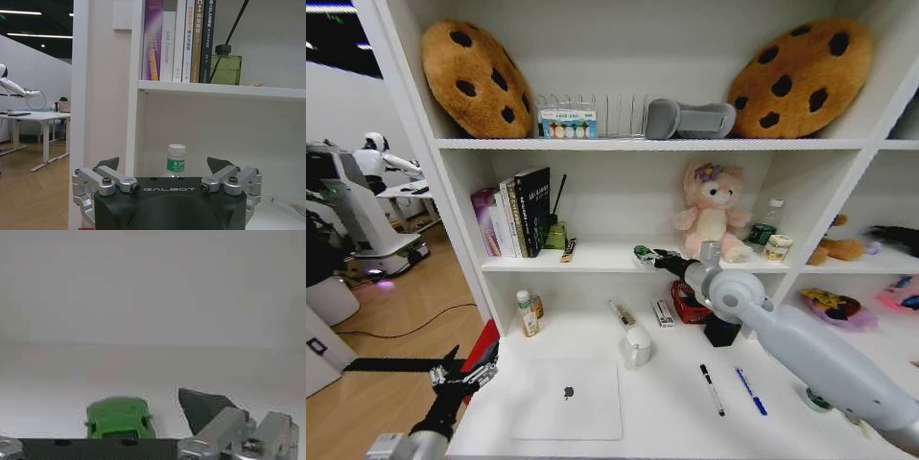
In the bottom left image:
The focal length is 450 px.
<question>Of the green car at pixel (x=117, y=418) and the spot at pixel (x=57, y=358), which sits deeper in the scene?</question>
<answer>The spot at pixel (x=57, y=358)</answer>
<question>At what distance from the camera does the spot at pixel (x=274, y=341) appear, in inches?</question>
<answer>15.1 inches</answer>
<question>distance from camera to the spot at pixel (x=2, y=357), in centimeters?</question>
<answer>41.3 centimeters</answer>
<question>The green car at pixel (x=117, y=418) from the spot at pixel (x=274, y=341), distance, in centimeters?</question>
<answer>17.8 centimeters</answer>
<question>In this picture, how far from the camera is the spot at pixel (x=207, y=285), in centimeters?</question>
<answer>38.0 centimeters</answer>
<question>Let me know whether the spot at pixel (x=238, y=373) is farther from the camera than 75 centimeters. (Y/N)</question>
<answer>N</answer>
